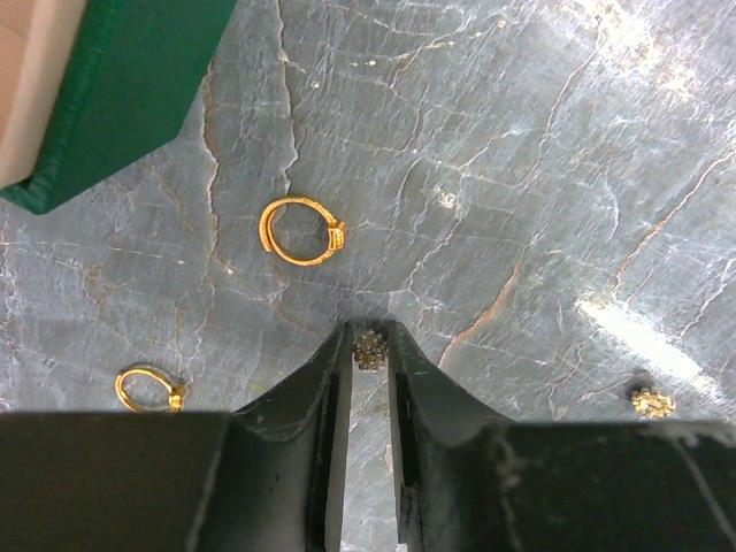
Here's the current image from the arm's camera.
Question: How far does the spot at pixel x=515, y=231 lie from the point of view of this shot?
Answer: 5.3 in

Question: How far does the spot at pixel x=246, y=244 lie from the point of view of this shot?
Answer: 5.3 in

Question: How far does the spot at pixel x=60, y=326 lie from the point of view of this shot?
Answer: 5.8 in

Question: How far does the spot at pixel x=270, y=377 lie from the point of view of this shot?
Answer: 6.3 in

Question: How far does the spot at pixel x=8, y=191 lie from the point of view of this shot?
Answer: 2.6 in

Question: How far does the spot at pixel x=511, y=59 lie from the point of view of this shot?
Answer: 4.4 in

